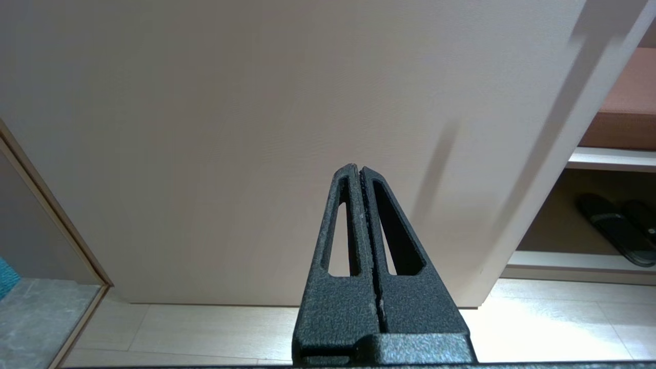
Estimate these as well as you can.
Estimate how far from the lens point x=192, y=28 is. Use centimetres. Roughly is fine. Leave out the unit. 43
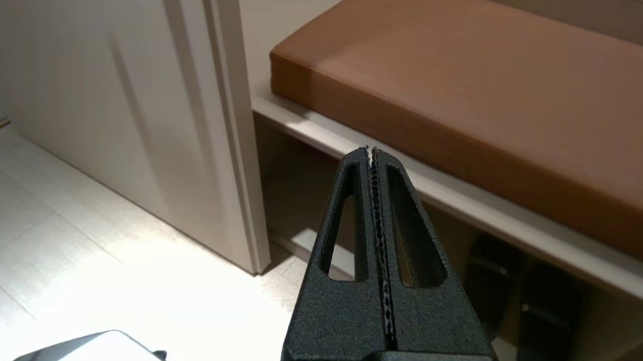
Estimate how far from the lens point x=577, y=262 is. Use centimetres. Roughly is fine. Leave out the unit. 51
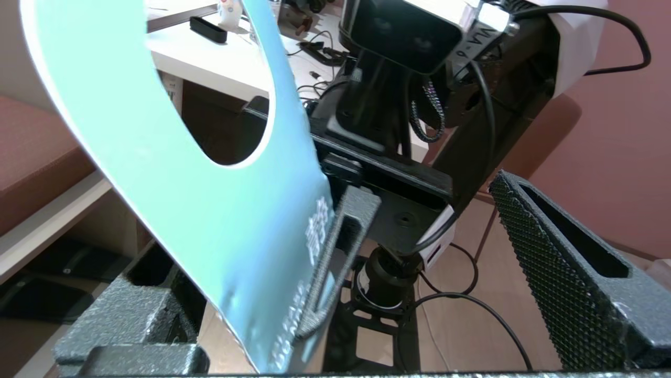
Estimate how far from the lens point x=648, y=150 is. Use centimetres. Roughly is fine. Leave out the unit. 180
